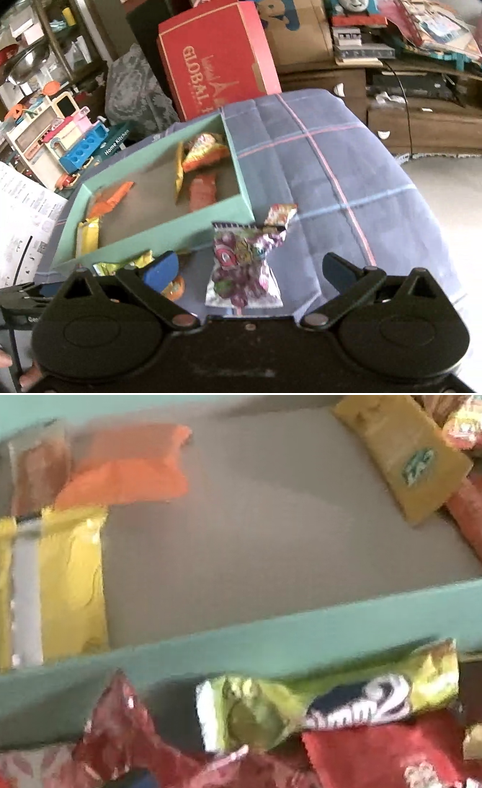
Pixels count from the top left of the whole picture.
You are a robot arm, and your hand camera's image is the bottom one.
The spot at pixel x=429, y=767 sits 19.2cm from the camera.
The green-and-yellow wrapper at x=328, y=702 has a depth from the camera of 20.8cm.
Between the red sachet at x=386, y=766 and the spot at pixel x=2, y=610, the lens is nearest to the red sachet at x=386, y=766.
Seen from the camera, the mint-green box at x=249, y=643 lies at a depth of 20.0cm.
